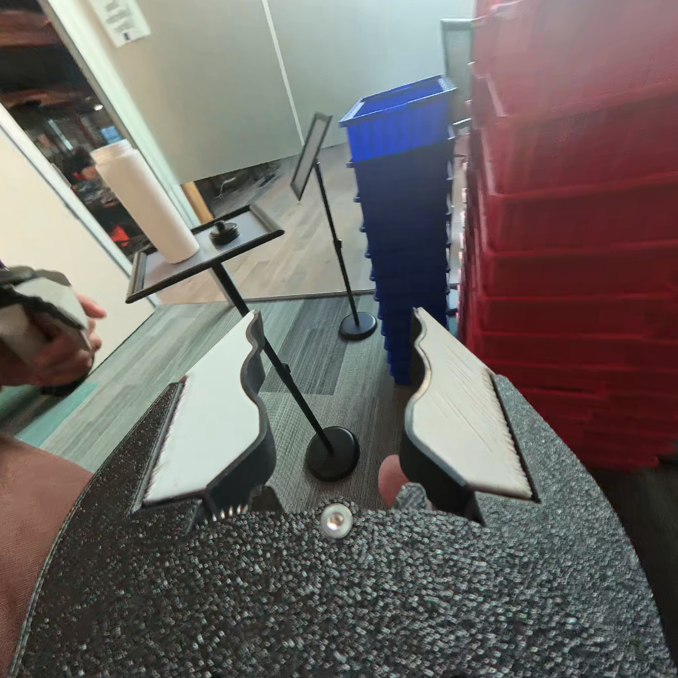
(1) what depth is the spot at x=586, y=669 at
Report lengths in centimeters.
Solution: Approximately 3.7 cm
(2) closer one? the spot at x=61, y=537 / the spot at x=676, y=288
Solution: The spot at x=61, y=537
(3) For this image, determine the depth of the spot at x=241, y=46. Report lengths in centimeters.
Solution: Approximately 128.0 cm
(4) Which lies at a shorter distance from the camera: the spot at x=151, y=362 or the spot at x=128, y=445?
Solution: The spot at x=128, y=445
(5) Work out how far the spot at x=614, y=267 is from the camera's viewpoint. Report lengths in centimeters.
Solution: Approximately 43.4 cm
(6) how far between the spot at x=241, y=46 and the spot at x=586, y=669
Report lengths in centimeters.
Solution: Approximately 190.2 cm
(7) From the spot at x=151, y=362, how far is the spot at x=676, y=288 (centimeters)?
Solution: Approximately 257.8 cm
